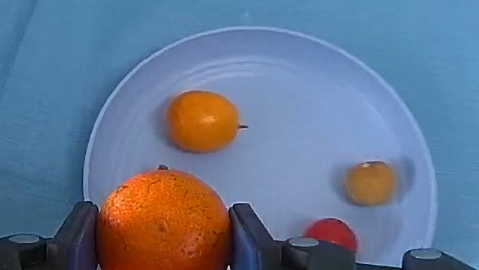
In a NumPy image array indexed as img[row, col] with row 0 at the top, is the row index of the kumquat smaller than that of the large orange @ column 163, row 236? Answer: yes
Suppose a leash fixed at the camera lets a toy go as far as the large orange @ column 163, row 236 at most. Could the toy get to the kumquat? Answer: no
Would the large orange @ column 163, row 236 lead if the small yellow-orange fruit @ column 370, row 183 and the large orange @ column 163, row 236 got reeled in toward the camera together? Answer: yes
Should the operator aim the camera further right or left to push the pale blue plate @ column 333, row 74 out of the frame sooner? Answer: left
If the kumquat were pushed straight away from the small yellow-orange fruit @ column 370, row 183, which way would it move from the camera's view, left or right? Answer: left
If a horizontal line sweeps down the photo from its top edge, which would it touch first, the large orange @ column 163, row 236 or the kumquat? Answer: the kumquat
